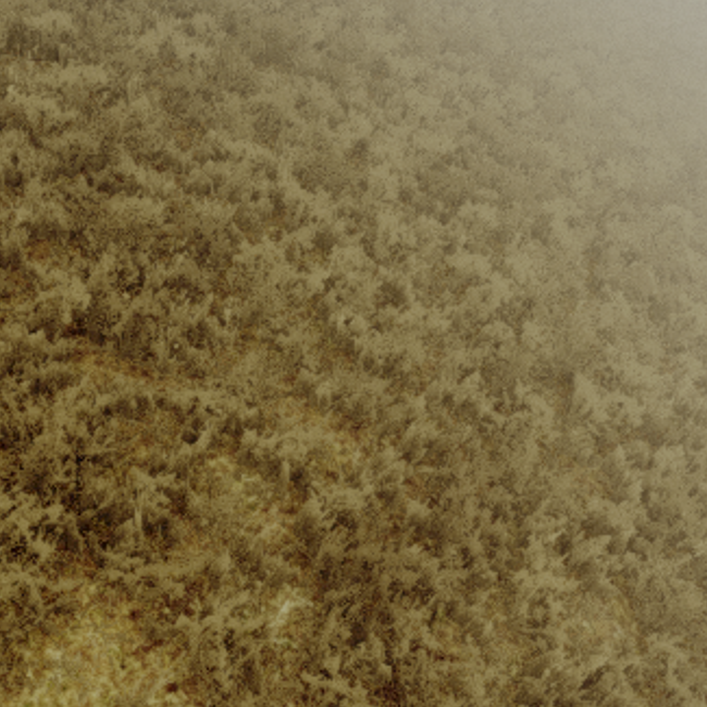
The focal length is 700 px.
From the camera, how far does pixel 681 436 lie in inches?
281

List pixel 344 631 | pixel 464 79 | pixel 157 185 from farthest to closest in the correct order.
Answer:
pixel 464 79
pixel 157 185
pixel 344 631

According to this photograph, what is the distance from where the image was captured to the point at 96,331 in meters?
5.54

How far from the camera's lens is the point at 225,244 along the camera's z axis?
6.23m

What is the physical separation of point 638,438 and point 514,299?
1.95 metres

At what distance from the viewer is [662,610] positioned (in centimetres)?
557

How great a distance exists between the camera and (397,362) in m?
6.43

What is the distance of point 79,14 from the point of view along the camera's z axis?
8.10 metres

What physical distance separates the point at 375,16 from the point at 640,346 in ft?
24.0

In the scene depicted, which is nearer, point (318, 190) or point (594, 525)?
point (594, 525)

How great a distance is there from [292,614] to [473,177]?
623 cm

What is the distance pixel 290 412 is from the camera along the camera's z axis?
590cm

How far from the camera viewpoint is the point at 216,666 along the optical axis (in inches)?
166

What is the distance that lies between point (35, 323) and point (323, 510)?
8.12 ft

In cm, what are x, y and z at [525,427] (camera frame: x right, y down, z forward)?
(155, 62, 623)

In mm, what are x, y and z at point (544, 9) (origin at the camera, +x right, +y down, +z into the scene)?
(4946, -8873, 16457)

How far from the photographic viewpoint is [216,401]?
5190 mm

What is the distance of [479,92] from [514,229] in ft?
11.6

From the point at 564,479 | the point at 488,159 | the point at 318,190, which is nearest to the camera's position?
the point at 564,479

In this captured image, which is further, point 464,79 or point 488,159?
point 464,79

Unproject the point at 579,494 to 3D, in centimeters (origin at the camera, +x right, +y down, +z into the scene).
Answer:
(202, 121, 620)

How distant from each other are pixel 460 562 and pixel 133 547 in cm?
218
